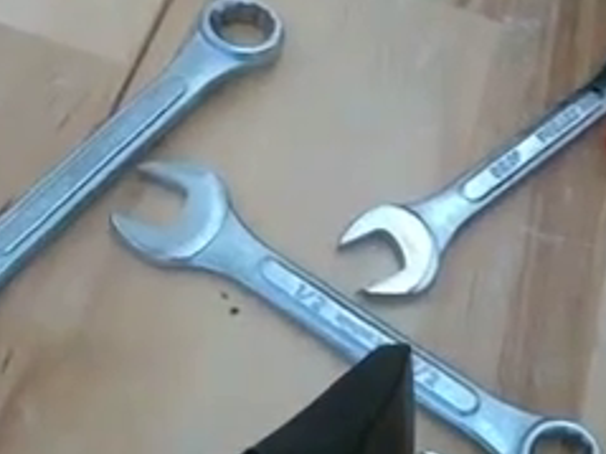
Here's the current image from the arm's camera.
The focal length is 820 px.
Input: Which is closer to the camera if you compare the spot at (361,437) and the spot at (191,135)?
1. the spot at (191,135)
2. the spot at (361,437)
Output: 2
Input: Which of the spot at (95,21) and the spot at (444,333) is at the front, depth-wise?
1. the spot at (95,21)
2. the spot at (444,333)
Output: 2
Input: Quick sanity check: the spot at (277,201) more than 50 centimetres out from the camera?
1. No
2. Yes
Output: 1
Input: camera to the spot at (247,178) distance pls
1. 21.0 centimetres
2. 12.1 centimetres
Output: 1
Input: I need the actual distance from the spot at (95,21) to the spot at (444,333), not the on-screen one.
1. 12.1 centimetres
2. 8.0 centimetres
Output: 1
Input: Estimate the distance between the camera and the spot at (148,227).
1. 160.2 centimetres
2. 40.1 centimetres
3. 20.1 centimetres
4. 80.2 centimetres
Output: 3
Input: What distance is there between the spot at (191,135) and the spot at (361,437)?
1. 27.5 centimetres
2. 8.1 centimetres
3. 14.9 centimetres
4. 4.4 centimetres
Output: 3
